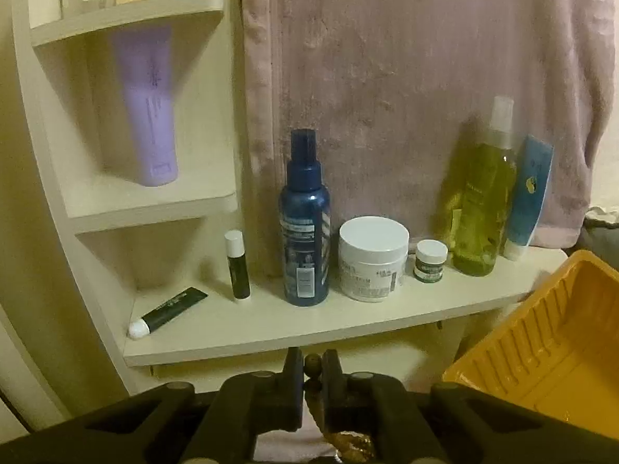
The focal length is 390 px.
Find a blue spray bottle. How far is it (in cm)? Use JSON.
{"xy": [304, 224], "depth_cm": 30.2}
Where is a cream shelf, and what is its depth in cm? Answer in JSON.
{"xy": [325, 318], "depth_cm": 33.5}
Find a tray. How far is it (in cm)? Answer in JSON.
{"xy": [602, 349], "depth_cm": 33.9}
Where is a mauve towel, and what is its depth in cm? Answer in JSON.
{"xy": [419, 62], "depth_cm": 28.9}
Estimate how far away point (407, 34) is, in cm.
27.2
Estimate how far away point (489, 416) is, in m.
0.078
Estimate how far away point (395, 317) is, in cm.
33.6
